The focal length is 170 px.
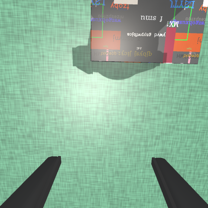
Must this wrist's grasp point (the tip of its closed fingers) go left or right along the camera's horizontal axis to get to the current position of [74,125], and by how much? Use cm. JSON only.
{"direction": "left", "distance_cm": 4.8}

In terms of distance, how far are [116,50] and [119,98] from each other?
77 mm

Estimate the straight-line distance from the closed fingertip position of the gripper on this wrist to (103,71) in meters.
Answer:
0.169

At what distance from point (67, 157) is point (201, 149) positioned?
0.225 meters

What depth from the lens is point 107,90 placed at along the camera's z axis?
257 mm

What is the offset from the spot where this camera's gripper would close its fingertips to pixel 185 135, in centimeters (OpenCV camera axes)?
(13.2, 1.8, 17.9)

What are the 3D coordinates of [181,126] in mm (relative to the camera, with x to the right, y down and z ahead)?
(125, 37, 275)

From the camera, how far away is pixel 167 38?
0.207m

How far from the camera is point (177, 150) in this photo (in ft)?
0.942

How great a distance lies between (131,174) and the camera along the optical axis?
0.299 meters

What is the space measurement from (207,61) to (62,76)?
0.692 ft

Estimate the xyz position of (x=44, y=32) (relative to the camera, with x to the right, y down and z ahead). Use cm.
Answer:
(-8.1, -9.7, 23.4)

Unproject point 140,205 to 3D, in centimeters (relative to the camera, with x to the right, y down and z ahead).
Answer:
(6.9, 18.8, 31.8)

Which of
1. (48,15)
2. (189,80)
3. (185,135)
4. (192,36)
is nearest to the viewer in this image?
(192,36)

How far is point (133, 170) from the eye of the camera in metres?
0.297

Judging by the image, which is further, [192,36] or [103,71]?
[103,71]

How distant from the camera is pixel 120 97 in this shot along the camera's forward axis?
26.1 cm

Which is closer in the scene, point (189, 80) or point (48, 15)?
point (48, 15)

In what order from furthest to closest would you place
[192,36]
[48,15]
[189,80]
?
[189,80] > [48,15] > [192,36]

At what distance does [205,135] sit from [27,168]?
0.998 feet

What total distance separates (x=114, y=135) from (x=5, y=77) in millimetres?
186

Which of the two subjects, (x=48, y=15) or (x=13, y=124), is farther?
(x=13, y=124)

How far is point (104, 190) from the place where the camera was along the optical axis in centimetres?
30.8

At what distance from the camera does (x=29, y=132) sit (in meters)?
0.275

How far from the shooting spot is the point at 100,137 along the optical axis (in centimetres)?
27.9

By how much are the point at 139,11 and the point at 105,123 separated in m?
0.162
